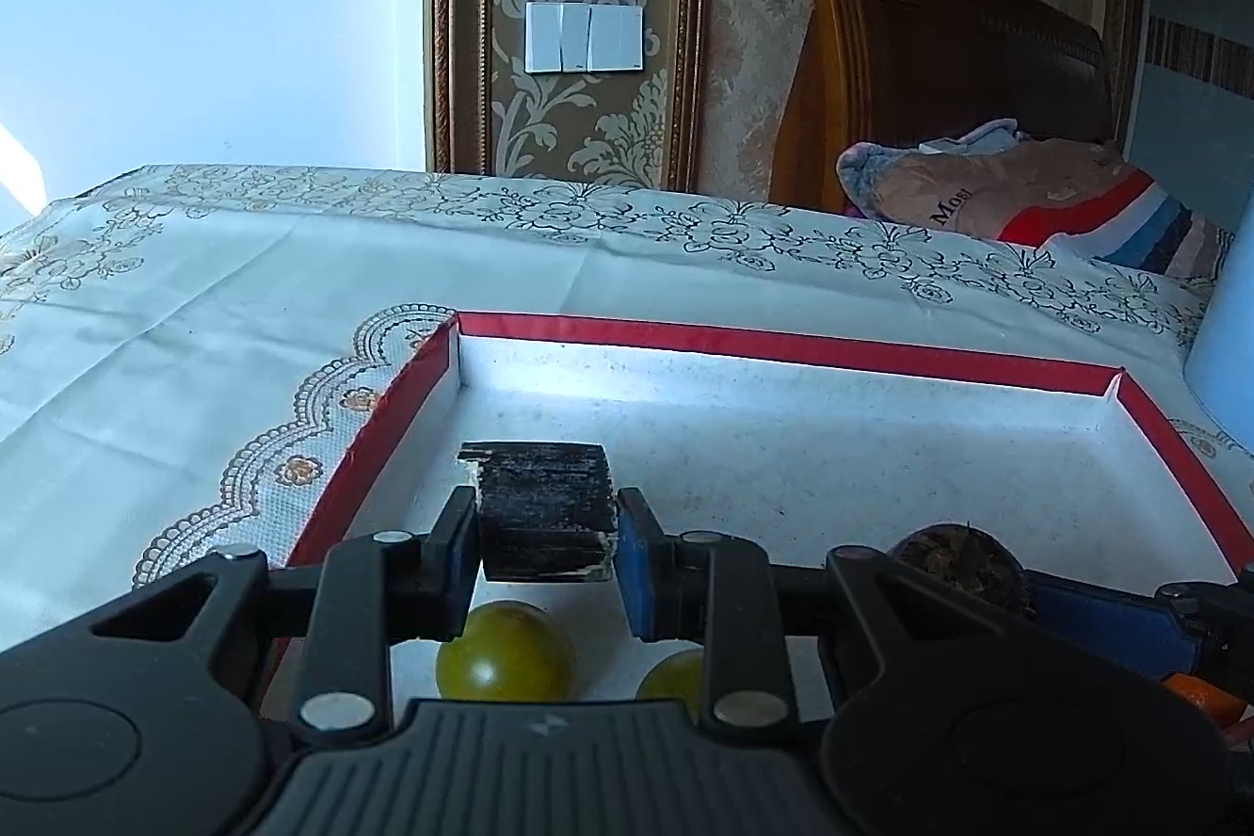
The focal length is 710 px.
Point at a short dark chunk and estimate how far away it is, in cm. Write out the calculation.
Position in the image: (543, 497)
Opposite edges: (537, 442), (537, 582)
Apparent span = 582 - 442 = 140 px
Physical span ≈ 3.0 cm
Depth = focal length · physical span / apparent span = 710 · 3.0 / 140 = 15.2 cm
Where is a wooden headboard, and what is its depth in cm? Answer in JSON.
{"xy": [929, 85], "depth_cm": 115.7}
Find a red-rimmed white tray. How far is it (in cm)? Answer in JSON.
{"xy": [788, 350], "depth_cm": 27.4}
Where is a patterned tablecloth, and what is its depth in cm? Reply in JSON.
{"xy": [84, 367], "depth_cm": 30.0}
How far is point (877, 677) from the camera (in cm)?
6.0
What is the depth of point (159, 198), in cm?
52.7
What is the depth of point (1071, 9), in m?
1.675
